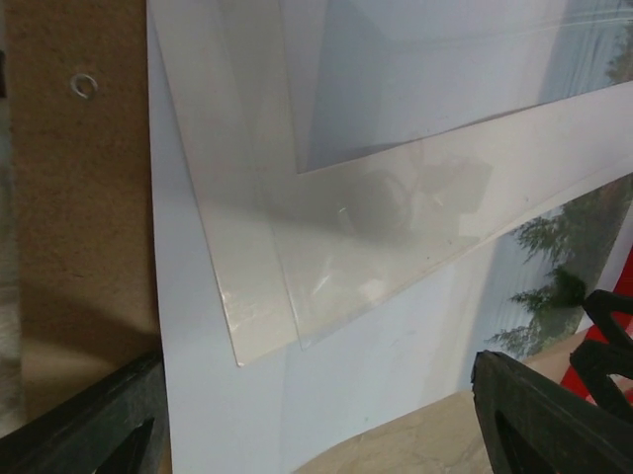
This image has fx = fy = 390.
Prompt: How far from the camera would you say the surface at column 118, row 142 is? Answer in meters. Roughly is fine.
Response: 0.08 m

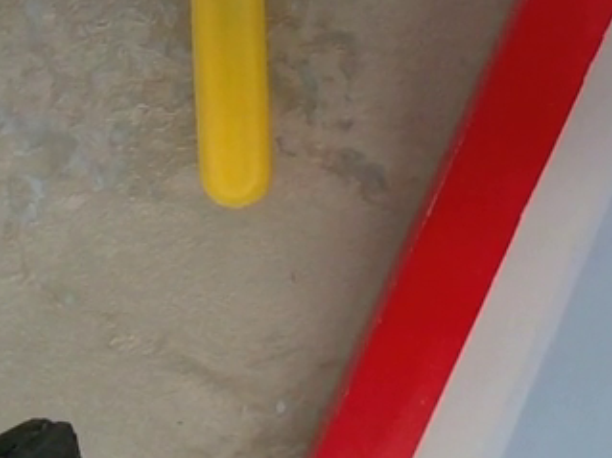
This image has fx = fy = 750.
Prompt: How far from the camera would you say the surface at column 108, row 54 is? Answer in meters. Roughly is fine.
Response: 0.19 m

